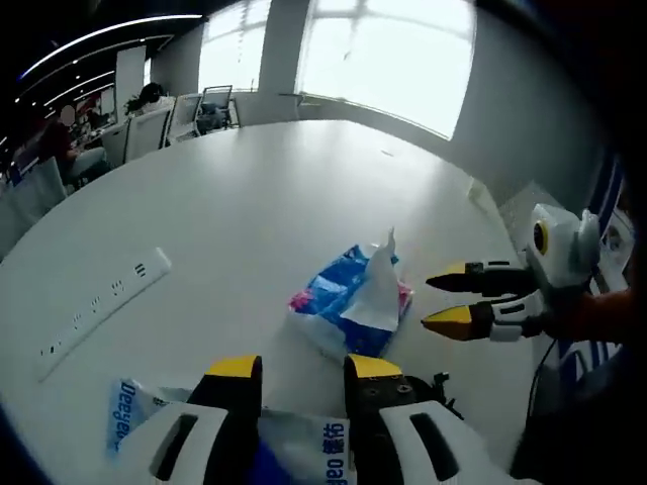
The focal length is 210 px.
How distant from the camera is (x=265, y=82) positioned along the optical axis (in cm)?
202.0

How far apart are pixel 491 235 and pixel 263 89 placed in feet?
9.647

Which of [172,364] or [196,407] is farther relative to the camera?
[172,364]

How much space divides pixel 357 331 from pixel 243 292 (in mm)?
130

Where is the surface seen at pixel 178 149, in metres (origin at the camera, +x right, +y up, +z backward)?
(-0.459, 0.364, -0.549)

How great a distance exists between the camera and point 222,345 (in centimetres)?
18.3

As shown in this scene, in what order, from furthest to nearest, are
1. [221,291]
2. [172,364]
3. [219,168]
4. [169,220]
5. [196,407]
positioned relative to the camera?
[219,168] > [169,220] > [221,291] > [172,364] > [196,407]

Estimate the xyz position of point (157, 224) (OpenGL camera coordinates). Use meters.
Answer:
(-0.264, 0.054, -0.287)

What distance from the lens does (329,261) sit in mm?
273

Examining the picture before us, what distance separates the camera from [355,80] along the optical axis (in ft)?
5.320

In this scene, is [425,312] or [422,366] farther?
[425,312]

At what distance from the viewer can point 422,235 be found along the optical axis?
1.110 feet

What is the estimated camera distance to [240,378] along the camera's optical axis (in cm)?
7.7

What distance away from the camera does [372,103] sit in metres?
1.698

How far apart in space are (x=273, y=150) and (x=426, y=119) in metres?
1.720

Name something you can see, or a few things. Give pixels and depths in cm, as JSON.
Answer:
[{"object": "white worktop", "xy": [243, 212], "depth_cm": 32.4}]

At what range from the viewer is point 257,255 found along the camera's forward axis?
267mm

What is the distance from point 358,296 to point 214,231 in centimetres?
22.6
